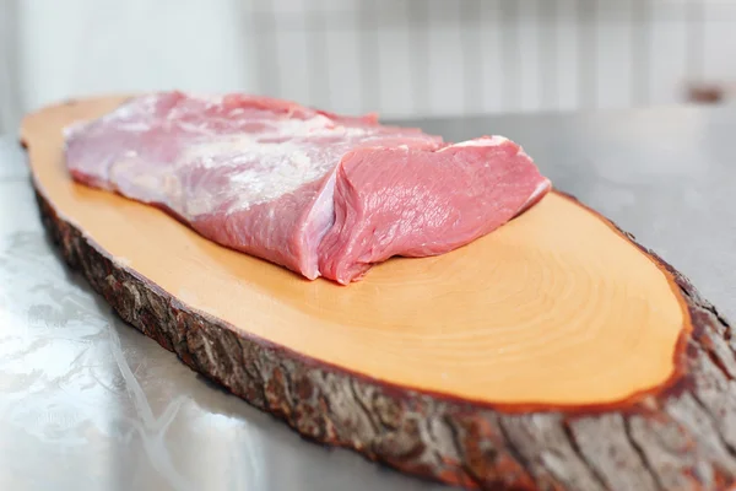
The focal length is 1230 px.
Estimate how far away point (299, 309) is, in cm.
53.1
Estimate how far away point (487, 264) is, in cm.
56.7
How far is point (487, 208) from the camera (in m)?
0.60
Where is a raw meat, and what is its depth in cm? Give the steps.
Position in the image: (304, 181)
Endpoints: (69, 147), (532, 203)
Span in pixels = √((532 − 69)² + (203 − 147)²) = 466 px
Physical span ≈ 23.0 cm
Distance from the camera = focal length × physical span ÷ span in pixels = 1230 × 23.0 ÷ 466 = 60.7 cm
